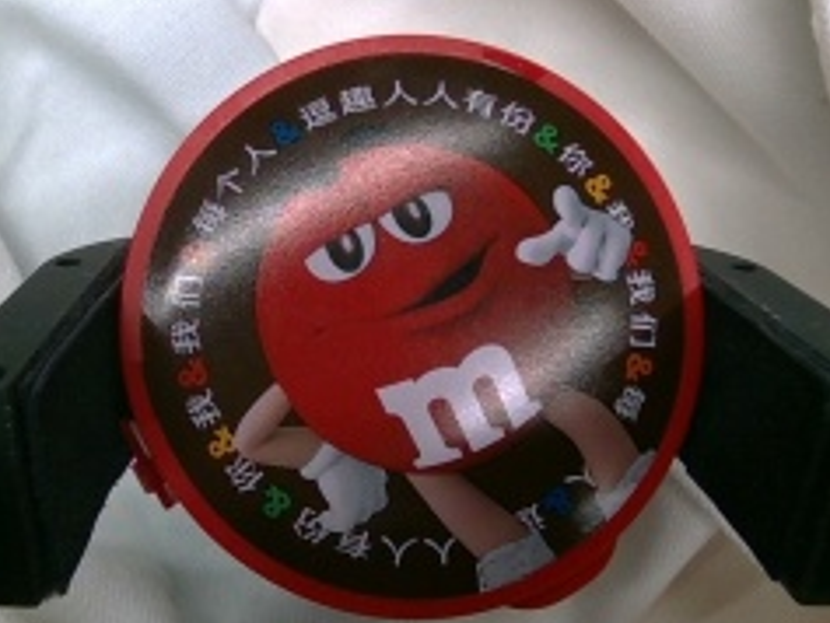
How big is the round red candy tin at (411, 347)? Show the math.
True size ≈ 6.0 cm
Endpoints: (411, 40), (411, 614)
Size in pixels = 614 − 40 = 574 px
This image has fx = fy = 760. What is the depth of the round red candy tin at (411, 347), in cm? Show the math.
Distance = focal length × true size ÷ size in pixels = 760 × 6.0 ÷ 574 = 7.9 cm
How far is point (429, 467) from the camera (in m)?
0.08
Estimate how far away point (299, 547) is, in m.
0.08
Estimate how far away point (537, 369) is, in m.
0.08
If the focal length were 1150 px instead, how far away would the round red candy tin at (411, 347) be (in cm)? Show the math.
Distance = focal length × true size ÷ size in pixels = 1150 × 6.0 ÷ 574 = 12.0 cm
